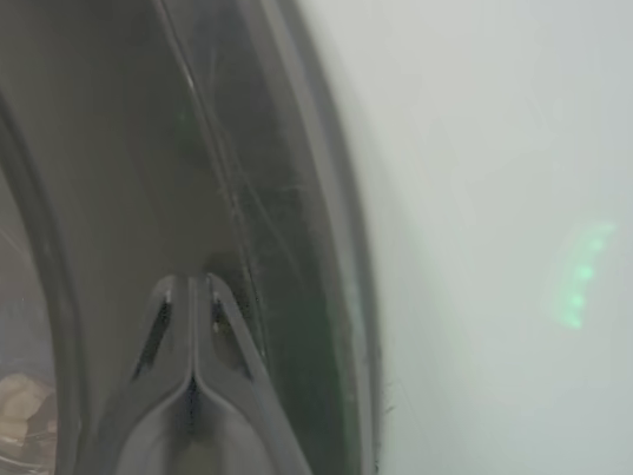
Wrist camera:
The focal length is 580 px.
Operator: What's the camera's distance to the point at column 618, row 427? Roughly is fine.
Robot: Approx. 12 cm
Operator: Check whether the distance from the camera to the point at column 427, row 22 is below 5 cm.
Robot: No
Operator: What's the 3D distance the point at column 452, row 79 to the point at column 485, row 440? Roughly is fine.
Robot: Approx. 7 cm
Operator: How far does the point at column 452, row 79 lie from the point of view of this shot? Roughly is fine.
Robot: Approx. 11 cm
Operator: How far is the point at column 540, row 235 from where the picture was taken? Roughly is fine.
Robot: Approx. 12 cm
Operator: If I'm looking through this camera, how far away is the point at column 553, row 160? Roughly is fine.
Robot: Approx. 11 cm
